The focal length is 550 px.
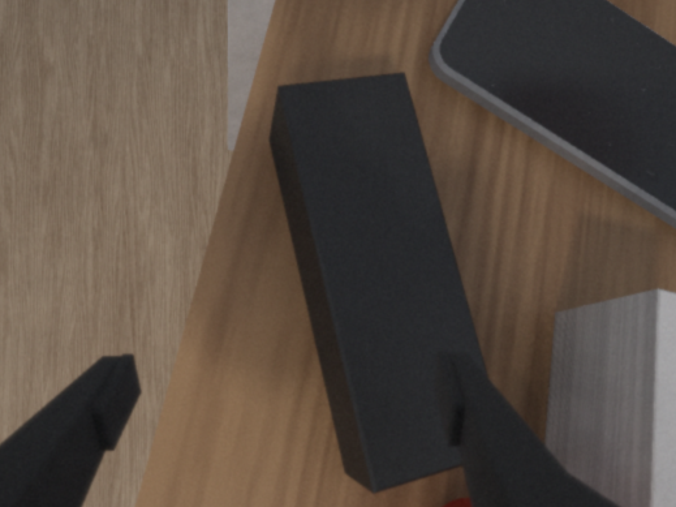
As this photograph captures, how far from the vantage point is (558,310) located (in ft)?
0.669

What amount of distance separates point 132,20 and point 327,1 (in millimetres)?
1037

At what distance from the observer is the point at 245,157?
0.194 meters

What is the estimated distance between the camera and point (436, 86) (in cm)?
21.6

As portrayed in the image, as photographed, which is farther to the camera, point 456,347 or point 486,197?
point 486,197

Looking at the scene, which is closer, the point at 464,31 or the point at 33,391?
the point at 464,31

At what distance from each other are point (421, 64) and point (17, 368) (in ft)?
3.072

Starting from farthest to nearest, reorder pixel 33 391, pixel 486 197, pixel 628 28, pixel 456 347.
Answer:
pixel 33 391
pixel 628 28
pixel 486 197
pixel 456 347

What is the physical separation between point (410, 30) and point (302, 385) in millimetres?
143

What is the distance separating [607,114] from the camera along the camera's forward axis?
21.9 centimetres

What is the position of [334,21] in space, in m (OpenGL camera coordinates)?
(-0.001, 0.089, -0.214)

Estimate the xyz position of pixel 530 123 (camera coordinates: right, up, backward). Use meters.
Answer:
(0.074, 0.050, -0.212)

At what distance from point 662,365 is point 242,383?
0.123 m

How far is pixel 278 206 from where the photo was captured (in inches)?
7.57

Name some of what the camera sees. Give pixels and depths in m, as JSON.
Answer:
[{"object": "phone", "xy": [610, 98], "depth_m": 0.221}, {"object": "block", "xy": [373, 270], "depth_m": 0.153}]

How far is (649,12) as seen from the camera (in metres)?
0.247

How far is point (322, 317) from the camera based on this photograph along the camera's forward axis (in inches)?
6.39

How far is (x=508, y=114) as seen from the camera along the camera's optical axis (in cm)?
21.2
